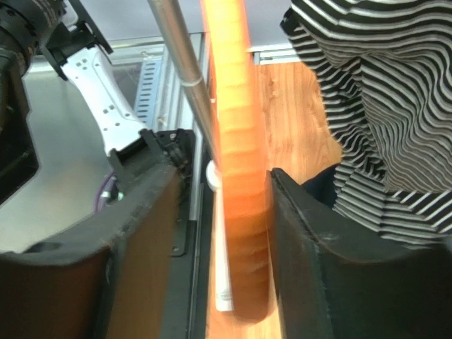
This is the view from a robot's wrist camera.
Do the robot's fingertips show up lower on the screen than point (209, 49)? yes
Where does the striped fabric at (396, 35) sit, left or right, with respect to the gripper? right
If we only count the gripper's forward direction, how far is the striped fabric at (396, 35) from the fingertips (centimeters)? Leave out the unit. 11.8
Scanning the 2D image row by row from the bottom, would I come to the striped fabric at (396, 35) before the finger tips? no
